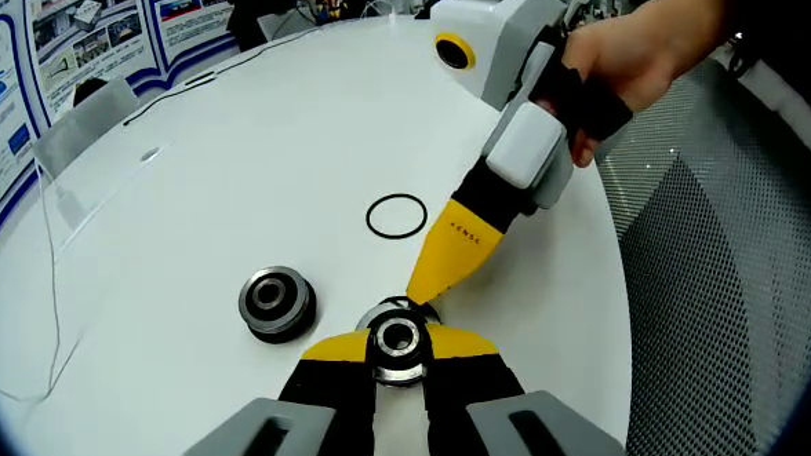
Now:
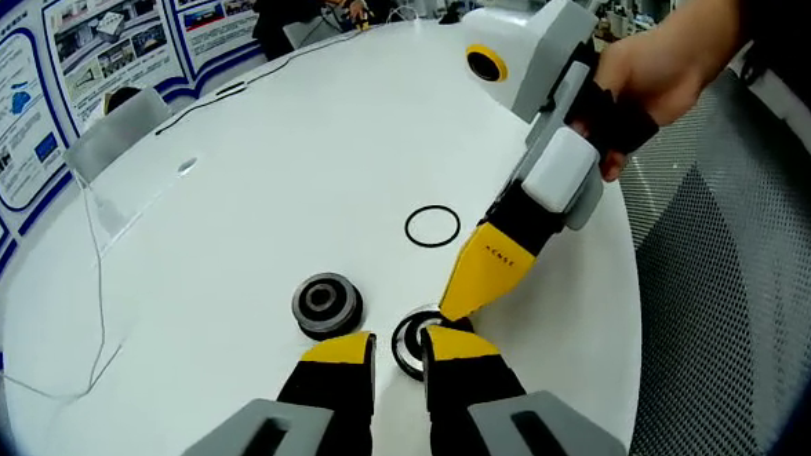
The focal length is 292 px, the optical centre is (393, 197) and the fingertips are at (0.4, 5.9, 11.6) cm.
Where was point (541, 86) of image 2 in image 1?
[509, 71]
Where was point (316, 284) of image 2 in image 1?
[264, 279]
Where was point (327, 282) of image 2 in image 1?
[276, 277]
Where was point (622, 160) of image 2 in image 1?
[596, 146]
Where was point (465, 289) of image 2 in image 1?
[430, 273]
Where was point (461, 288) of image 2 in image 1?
[426, 272]
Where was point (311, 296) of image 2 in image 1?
[258, 293]
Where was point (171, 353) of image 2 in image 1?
[124, 353]
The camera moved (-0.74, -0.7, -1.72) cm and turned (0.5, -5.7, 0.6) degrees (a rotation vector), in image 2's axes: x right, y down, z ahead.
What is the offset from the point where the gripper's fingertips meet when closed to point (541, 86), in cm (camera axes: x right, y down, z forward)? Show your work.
In image 1: (509, 71)
Lens distortion: too large to triangulate
Depth ≈ 13.6 cm
Right of the camera ≈ 8.0 cm
Down from the camera ≈ -6.1 cm
From the fingertips = (right, down, depth) - fingertips = (8.0, -6.1, 13.6) - (0.4, 5.9, 11.6) = (7.6, -12.0, 2.0) cm
Between the fingers? no
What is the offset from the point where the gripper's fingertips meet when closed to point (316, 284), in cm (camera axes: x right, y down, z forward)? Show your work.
In image 1: (264, 279)
Lens distortion: too large to triangulate
Depth ≈ 17.6 cm
Right of the camera ≈ -4.9 cm
Down from the camera ≈ 5.6 cm
From the fingertips = (right, down, depth) - fingertips = (-4.9, 5.6, 17.6) - (0.4, 5.9, 11.6) = (-5.3, -0.3, 6.0) cm
Between the fingers? no
